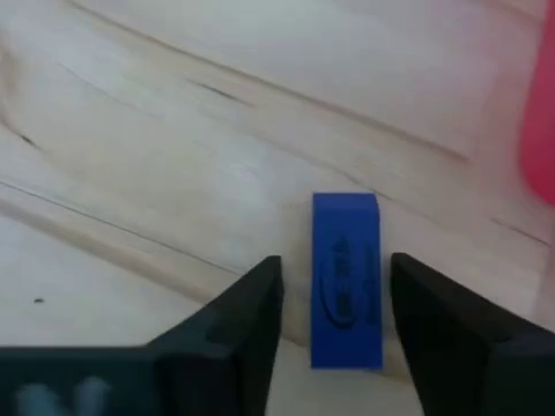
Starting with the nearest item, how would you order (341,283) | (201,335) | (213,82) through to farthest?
(201,335) < (341,283) < (213,82)

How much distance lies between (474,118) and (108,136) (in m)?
0.12

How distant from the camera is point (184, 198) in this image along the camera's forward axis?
117mm

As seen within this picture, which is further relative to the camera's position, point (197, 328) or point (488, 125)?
point (488, 125)

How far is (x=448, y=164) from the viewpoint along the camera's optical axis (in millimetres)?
114

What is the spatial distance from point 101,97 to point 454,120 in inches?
4.52

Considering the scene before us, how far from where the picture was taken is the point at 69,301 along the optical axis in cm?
11.3

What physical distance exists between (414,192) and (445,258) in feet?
0.07

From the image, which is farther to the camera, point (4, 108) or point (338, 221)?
point (4, 108)

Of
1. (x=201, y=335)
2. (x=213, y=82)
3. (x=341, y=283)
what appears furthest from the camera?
(x=213, y=82)

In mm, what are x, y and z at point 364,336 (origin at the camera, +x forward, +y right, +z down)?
(100, 24, 35)

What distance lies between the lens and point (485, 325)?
2.38 inches

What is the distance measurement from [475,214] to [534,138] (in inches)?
1.10

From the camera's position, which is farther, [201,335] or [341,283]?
[341,283]

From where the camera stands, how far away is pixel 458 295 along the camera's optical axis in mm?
72

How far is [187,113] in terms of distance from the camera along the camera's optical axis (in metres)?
0.12

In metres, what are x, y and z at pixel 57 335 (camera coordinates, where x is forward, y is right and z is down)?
(0.111, -0.064, 0.037)

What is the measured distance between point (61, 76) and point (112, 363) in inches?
4.83

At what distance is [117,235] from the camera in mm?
116

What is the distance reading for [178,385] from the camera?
0.116ft

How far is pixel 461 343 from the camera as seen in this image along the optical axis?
0.06 meters

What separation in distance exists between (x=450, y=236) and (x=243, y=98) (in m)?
0.08

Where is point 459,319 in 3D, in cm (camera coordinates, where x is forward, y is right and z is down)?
(6.3, 3.2, 1.9)
